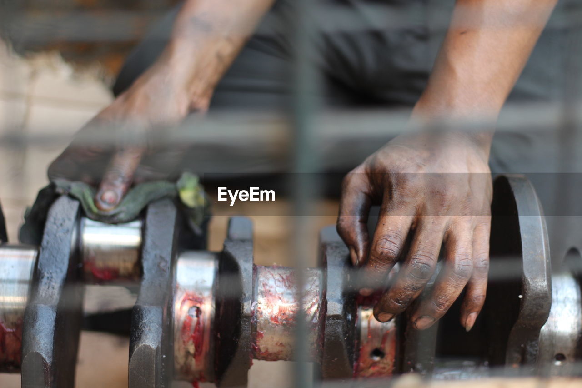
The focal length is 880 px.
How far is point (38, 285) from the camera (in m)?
0.733
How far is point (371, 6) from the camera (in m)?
1.027
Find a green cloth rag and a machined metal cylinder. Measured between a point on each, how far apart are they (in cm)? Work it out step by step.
Green cloth rag: at (124, 209), depth ≈ 78.9 cm
Machined metal cylinder: at (195, 316), depth ≈ 76.3 cm
Offset in the image plane ≈ 11.4 cm
Depth offset = 78.9 − 76.3 = 2.6 cm
Straight-line distance = √(offset in the image plane² + depth offset²) = √(11.4² + 2.6²) = 11.7 cm
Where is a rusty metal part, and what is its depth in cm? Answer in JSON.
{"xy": [527, 278], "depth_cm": 71.8}
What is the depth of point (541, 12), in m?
0.784
